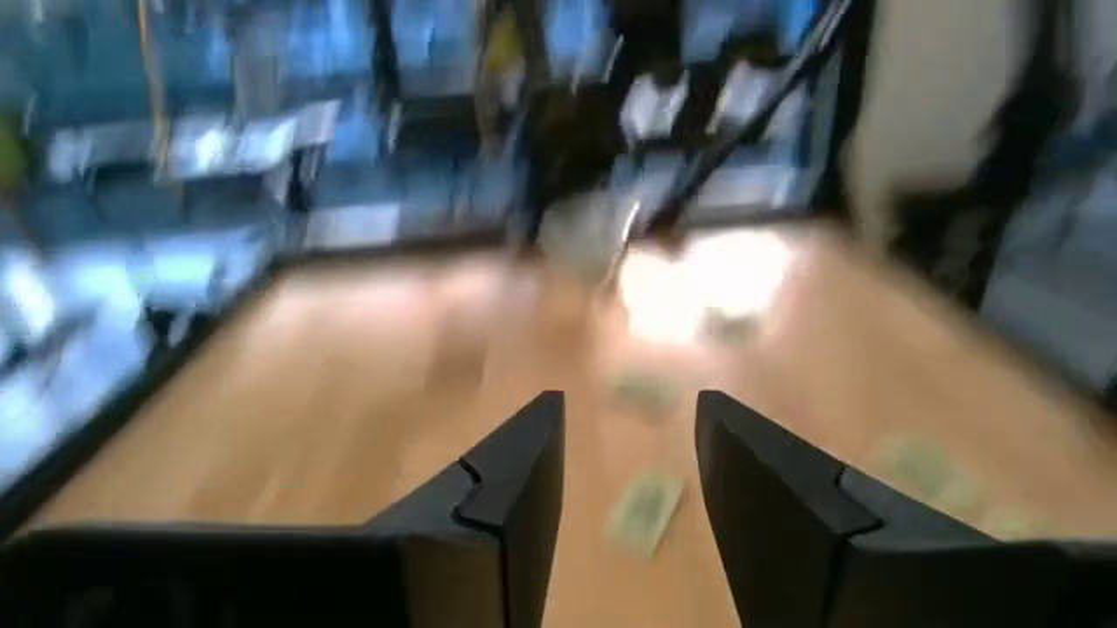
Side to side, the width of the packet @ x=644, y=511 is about 3.2 cm.
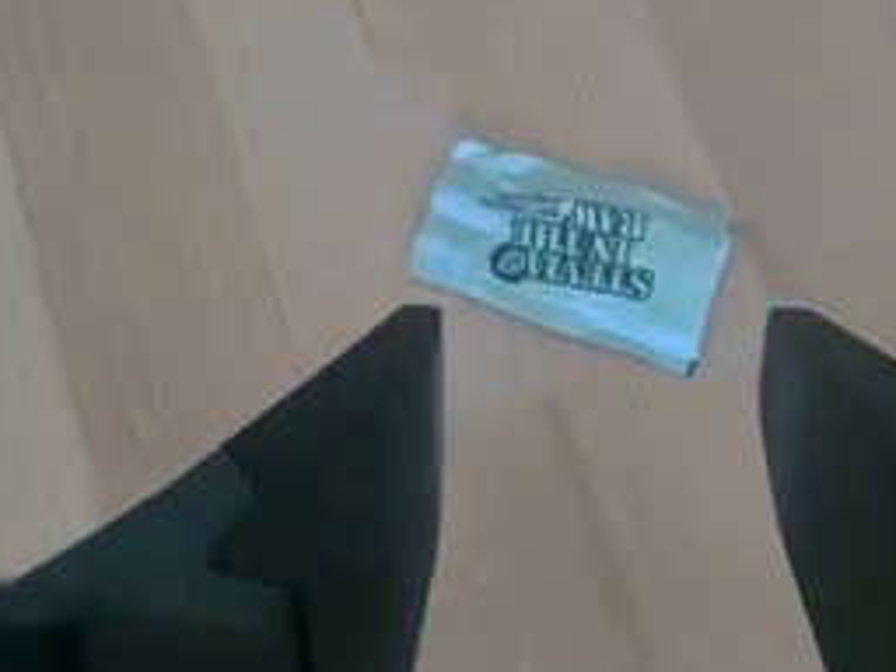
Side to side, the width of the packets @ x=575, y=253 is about 3.3 cm.
